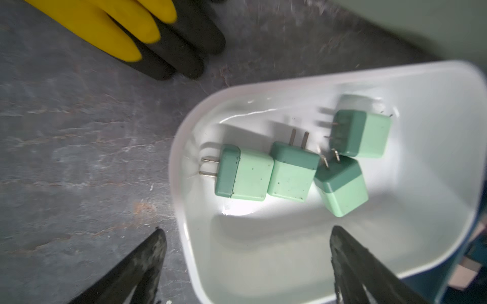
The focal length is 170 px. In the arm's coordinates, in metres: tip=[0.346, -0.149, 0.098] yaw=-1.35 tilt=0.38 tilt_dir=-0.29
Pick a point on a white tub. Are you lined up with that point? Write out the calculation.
White tub: pixel (256, 247)
Spot straight below the gripper: (233, 201)
Offset right in the picture ≈ 0.027 m
Offset up in the picture ≈ -0.062 m
Picture right, in the arm's axes = (cos(yaw), sin(yaw)) = (cos(-1.35), sin(-1.35)) = (0.219, -0.976)
Picture up, in the arm's axes = (-sin(yaw), cos(yaw)) = (0.976, 0.219)
Move = offset right * picture right + offset up * picture up = 0.027 * (0.219, -0.976) + (-0.062) * (0.976, 0.219) = (-0.055, -0.040) m
Target = tip + move = (0.346, -0.149) + (-0.055, -0.040) = (0.291, -0.189) m
Distance to move = sqrt((-0.055)^2 + (-0.040)^2) = 0.068 m
Lined up (within 0.02 m)? 0.068 >= 0.02, so no
